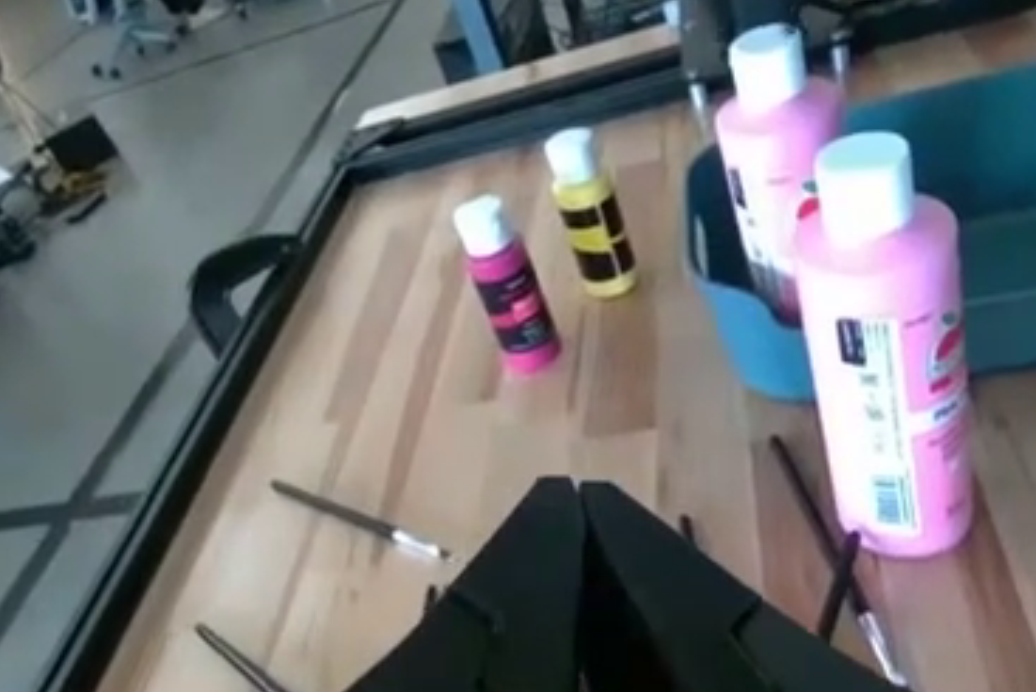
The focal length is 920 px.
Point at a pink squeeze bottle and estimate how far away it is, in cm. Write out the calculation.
Position in the image: (501, 269)
Edges: (474, 201), (539, 367)
Span in pixels = √((539 − 474)² + (367 − 201)²) = 178 px
True span ≈ 10.1 cm
Depth = focal length × true span ÷ span in pixels = 920 × 10.1 ÷ 178 = 52.2 cm
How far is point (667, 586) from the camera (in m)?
0.08
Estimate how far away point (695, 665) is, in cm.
6.5
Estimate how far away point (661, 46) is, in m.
0.82
